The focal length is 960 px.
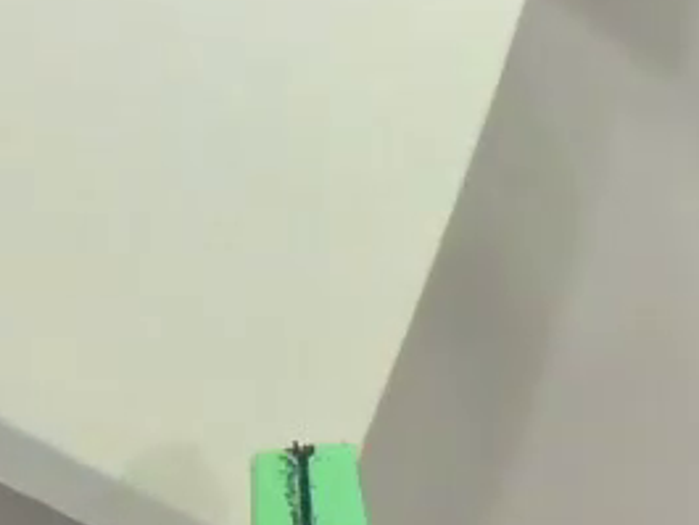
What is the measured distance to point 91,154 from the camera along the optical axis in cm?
22.3

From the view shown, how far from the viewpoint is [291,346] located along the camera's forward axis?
0.763ft

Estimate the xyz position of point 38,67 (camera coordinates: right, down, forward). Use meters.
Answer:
(-0.075, -0.048, 0.223)

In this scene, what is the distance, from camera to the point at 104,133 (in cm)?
22.6

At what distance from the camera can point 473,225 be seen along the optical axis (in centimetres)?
41.6

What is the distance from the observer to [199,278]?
227 millimetres

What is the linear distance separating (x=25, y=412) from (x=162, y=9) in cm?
11.1

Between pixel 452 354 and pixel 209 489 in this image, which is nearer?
pixel 209 489

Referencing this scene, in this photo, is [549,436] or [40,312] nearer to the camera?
[40,312]

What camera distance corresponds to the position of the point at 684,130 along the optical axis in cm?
49.5

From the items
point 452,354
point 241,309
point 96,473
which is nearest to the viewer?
point 96,473

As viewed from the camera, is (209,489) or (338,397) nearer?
(209,489)

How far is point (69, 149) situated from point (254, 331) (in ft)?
0.205

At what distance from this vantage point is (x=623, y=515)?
412 mm

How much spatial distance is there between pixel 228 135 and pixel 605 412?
9.98 inches

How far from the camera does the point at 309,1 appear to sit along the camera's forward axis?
264mm

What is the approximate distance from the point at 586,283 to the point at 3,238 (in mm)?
296

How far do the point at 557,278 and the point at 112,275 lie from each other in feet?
0.849

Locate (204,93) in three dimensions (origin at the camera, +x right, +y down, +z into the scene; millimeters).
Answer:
(-36, -43, 241)

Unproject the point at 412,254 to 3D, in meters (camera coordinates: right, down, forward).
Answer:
(0.017, -0.002, 0.255)

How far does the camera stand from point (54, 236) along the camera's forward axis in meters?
0.214

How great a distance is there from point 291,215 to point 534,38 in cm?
26.5

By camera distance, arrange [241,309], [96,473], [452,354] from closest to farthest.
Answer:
[96,473]
[241,309]
[452,354]
